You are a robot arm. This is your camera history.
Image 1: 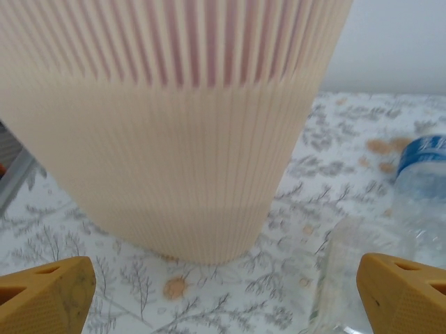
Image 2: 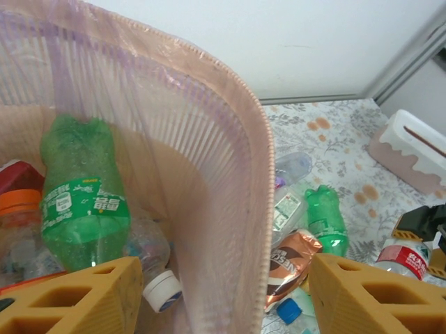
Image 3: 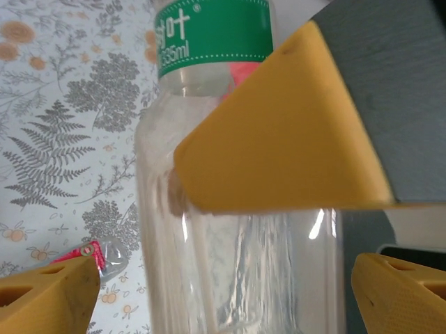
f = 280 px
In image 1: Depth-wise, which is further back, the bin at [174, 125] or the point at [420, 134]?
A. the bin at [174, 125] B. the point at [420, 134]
B

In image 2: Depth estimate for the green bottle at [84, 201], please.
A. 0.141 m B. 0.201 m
B

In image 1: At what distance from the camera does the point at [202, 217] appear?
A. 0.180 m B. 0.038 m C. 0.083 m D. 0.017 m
A

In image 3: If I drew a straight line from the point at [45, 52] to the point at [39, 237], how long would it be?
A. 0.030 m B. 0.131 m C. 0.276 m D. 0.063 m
C

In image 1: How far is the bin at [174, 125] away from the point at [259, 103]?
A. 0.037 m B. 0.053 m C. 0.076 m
A

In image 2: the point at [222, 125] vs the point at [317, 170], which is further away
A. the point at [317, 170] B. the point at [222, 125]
A

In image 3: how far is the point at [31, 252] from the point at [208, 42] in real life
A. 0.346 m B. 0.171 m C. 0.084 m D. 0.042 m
A

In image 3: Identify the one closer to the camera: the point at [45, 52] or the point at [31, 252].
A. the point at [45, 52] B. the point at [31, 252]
B

